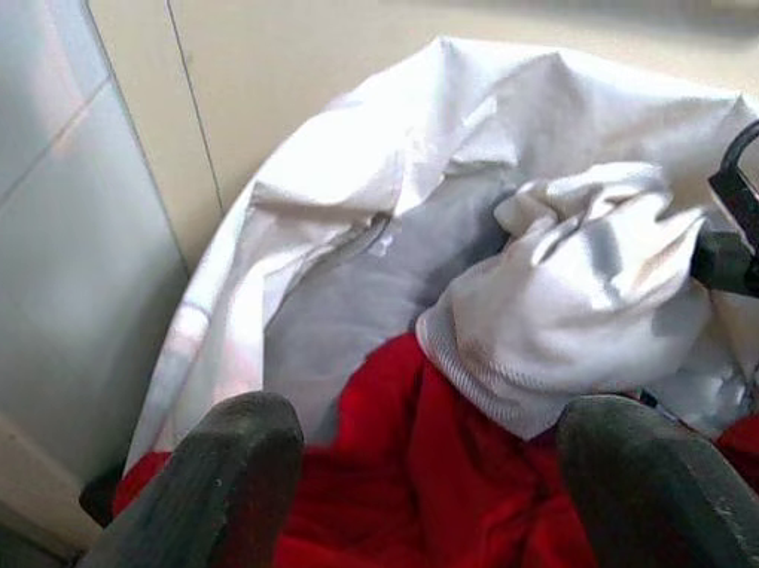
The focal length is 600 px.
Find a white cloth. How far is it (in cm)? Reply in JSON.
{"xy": [588, 305], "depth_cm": 28.6}
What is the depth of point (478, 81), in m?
0.338
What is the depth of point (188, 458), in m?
0.072
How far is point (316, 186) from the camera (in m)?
0.292
